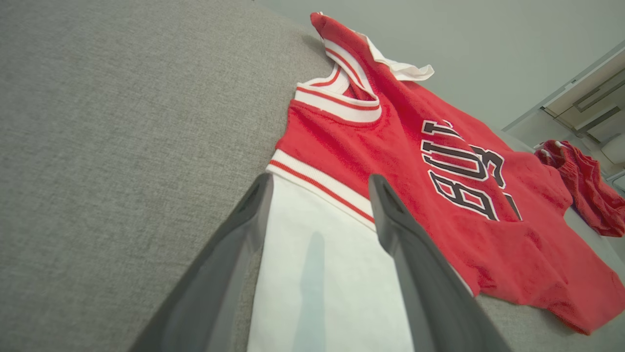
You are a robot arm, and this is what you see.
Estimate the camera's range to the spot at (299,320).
around 115 millimeters
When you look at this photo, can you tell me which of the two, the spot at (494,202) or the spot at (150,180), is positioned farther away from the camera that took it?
the spot at (494,202)
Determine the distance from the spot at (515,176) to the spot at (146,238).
around 379 millimeters
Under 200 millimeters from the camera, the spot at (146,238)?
yes
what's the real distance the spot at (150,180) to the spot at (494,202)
around 256 millimeters
